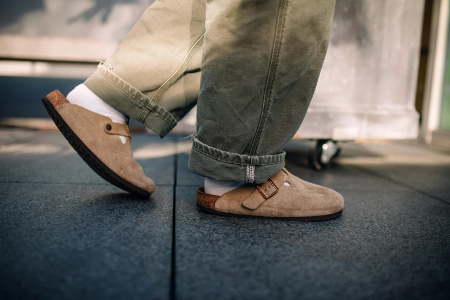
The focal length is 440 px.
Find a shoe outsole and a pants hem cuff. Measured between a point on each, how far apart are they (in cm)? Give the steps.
Shoe outsole: pixel (265, 217), depth ≈ 83.1 cm
Pants hem cuff: pixel (130, 100), depth ≈ 85.9 cm
Difference across the image ≈ 34.0 cm
Depth difference = 85.9 - 83.1 = 2.8 cm
Total distance = √(difference across the image² + depth difference²) = √(34.0² + 2.8²) = 34.1 cm
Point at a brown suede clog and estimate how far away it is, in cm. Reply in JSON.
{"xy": [276, 200], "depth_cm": 82.8}
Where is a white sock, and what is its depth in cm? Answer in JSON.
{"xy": [95, 105], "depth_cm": 86.6}
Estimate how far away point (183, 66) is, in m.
0.872
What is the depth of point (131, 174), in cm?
87.1
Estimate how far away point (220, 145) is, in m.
0.769
